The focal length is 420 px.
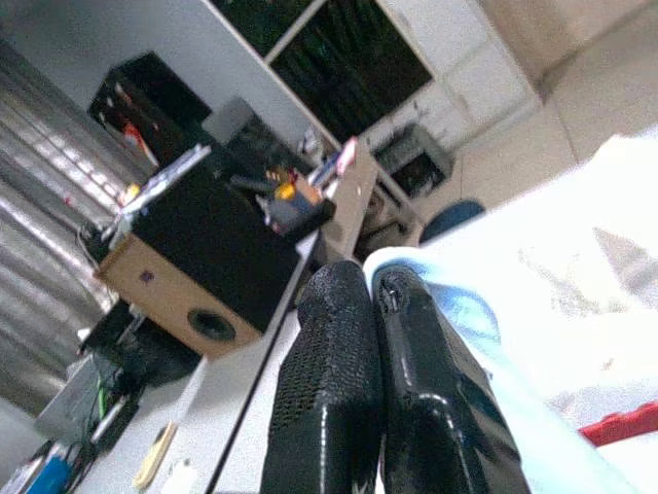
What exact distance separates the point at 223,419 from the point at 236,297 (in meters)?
0.237

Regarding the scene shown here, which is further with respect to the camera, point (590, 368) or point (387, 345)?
point (590, 368)

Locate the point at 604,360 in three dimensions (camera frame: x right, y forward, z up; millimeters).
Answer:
(190, 287, -79)

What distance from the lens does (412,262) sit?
9.7 centimetres

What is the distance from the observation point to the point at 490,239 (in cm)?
54.0

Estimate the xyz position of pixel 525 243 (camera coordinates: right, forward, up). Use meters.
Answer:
(0.164, 0.348, 0.003)

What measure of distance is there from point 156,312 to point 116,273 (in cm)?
12.6

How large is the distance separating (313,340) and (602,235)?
1.397 feet

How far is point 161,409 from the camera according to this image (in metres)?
1.034

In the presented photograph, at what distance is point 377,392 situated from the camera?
6.1 centimetres

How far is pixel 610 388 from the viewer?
272 mm

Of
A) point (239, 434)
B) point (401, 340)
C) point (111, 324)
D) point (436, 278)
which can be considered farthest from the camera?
point (111, 324)

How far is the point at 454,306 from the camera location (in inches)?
3.84

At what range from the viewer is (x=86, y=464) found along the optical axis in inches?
44.54

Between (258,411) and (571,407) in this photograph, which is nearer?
(571,407)

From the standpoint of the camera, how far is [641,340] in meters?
0.295

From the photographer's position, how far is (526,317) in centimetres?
32.4

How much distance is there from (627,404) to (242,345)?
2.561 ft

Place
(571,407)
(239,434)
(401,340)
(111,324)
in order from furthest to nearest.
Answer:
1. (111,324)
2. (239,434)
3. (571,407)
4. (401,340)

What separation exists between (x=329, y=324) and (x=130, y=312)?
115.1 centimetres

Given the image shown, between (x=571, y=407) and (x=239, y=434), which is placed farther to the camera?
(x=239, y=434)

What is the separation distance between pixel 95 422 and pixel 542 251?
1.373m

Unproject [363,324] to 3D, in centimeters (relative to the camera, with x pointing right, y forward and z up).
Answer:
(0.5, 7.0, -1.3)
